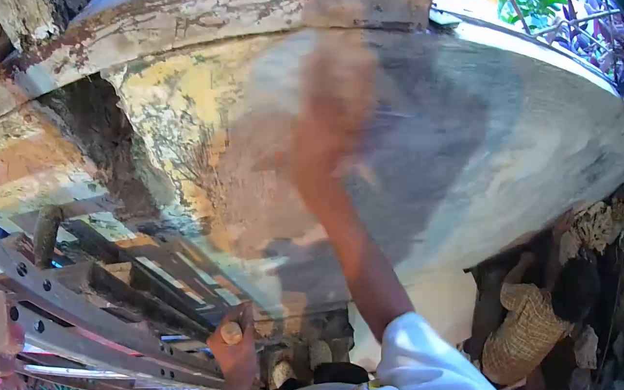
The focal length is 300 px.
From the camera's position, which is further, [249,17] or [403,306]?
[403,306]

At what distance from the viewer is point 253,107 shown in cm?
30.8

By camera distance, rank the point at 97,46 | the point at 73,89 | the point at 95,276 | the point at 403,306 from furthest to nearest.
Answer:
the point at 403,306
the point at 95,276
the point at 73,89
the point at 97,46

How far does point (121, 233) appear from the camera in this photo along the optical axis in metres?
0.472

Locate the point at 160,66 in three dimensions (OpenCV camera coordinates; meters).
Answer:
(-0.133, -0.121, 0.229)

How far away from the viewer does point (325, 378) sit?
1.177 meters

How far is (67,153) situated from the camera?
272 mm

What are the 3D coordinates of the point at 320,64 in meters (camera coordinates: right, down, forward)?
(0.012, -0.130, 0.276)

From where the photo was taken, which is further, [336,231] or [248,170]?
[248,170]

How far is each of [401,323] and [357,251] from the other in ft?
0.386

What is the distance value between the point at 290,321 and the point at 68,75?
1.674 metres

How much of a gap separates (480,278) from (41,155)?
201.4cm

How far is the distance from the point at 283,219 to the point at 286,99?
0.308 meters

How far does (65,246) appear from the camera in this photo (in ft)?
1.225

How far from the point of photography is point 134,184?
38.9cm

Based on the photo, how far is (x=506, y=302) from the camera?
1243mm

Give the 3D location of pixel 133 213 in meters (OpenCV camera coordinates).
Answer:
(-0.297, 0.028, 0.437)

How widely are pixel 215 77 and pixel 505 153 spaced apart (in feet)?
1.922

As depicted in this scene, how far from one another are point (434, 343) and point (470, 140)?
0.348 meters

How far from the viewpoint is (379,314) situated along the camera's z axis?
1.281 feet

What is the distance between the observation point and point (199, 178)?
39.7 cm

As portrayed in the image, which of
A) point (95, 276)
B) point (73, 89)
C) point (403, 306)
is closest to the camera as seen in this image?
point (73, 89)

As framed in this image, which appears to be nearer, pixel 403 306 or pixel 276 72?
pixel 276 72
